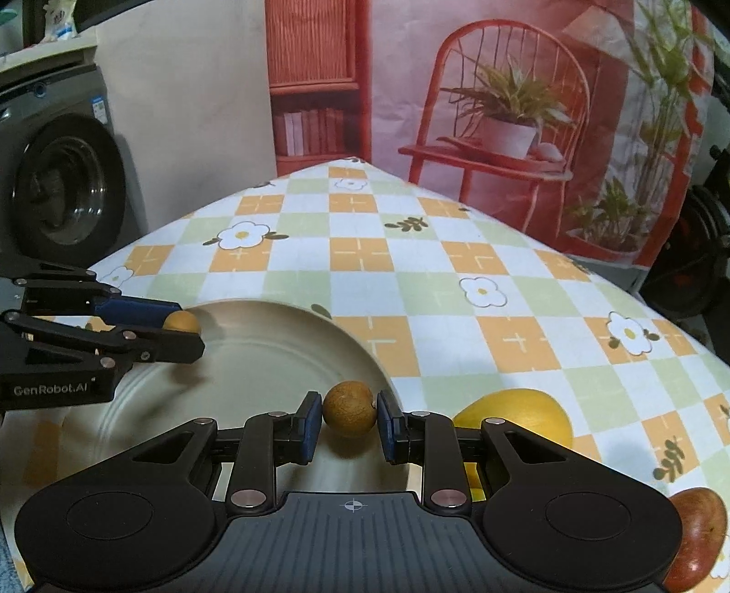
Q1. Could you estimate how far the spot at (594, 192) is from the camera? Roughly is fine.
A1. Around 70 cm

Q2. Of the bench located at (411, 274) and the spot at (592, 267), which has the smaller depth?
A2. The bench located at (411, 274)

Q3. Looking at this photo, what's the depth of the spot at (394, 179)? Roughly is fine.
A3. Around 46 cm

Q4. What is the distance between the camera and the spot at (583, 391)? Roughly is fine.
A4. Around 20 cm

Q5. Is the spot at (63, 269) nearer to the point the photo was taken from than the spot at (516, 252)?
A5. Yes

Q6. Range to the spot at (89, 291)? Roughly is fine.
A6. Around 16 cm

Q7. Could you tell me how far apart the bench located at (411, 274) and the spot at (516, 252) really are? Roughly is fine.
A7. Around 13 cm

